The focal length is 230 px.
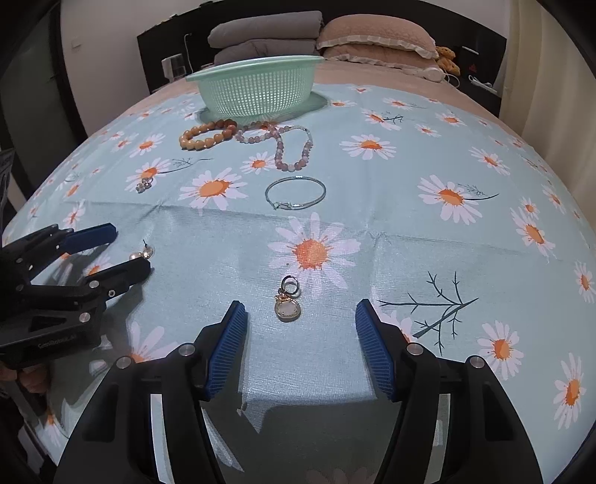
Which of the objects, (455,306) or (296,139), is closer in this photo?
(455,306)

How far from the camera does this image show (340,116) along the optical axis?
26.9 centimetres

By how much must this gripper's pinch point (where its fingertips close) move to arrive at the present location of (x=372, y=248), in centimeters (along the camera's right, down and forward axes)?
(4.5, -3.6, 0.7)

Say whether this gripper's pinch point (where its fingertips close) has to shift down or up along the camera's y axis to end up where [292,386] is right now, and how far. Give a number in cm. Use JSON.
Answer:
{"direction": "down", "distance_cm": 2.7}

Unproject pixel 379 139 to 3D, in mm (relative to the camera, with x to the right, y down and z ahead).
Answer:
(93, -123, 227)

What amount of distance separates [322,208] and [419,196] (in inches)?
3.27

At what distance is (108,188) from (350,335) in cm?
29.9

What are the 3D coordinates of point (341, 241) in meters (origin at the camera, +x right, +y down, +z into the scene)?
(0.027, -0.004, 0.141)

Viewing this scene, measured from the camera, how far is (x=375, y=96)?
34.9 cm

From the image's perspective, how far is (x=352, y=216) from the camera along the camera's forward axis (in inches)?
6.01

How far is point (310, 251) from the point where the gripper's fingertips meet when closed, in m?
0.036

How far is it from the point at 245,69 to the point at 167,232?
0.649ft

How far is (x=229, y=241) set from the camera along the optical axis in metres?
0.145

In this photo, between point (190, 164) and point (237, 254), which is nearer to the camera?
point (237, 254)

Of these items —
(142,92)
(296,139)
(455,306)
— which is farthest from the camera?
(142,92)

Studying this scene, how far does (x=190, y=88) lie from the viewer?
611 mm

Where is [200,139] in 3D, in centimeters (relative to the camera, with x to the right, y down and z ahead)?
(-12.3, -13.7, 24.8)

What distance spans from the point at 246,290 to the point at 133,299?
0.263 ft

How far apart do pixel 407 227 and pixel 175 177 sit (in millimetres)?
211

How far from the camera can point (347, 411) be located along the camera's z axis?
8.2cm

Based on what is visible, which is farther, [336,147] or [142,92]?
[142,92]

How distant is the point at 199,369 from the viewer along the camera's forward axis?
0.064 metres

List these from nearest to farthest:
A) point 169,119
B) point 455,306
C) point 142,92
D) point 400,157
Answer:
point 455,306 → point 400,157 → point 169,119 → point 142,92

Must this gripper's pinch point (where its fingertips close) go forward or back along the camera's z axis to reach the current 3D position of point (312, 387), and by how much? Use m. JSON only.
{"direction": "back", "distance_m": 0.039}

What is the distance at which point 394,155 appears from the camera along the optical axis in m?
0.204

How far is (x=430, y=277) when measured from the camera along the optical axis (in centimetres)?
12.0

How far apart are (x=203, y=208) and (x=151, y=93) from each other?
7.982 ft
